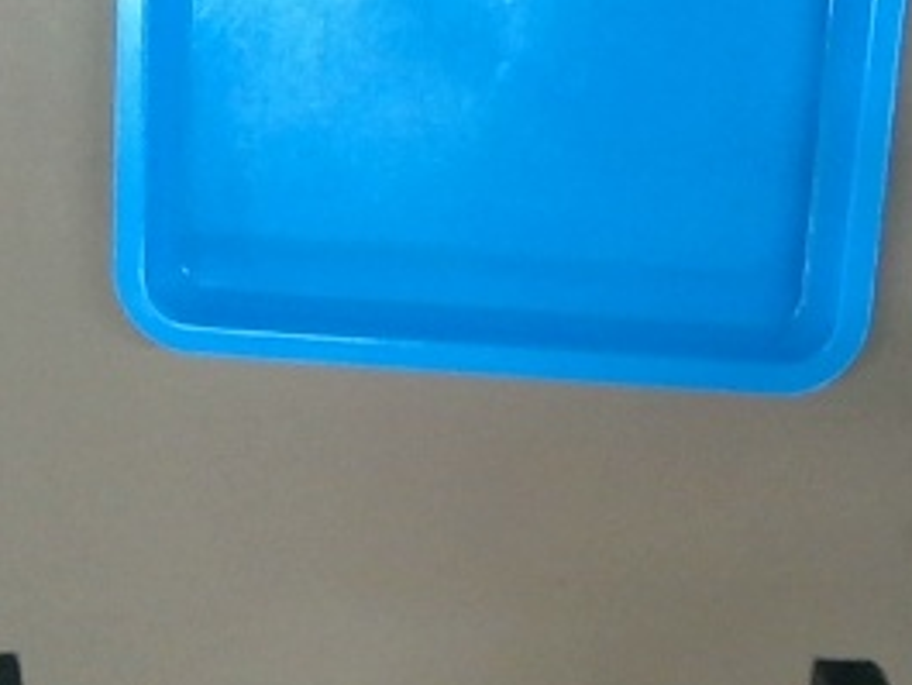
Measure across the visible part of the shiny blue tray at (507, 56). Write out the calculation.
Real size ≈ 33.6 cm
Edge pixels: (117, 37), (893, 89)
Size in pixels = √((893 − 117)² + (89 − 37)²) = 778 px
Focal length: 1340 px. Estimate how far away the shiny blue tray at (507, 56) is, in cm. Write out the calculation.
Depth = focal length × real size / size in pixels = 1340 × 33.6 / 778 = 57.9 cm
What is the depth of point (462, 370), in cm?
59.9
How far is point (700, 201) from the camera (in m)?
0.608
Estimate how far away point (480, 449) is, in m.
0.630
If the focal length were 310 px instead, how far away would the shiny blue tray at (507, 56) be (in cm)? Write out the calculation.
Depth = focal length × real size / size in pixels = 310 × 33.6 / 778 = 13.4 cm
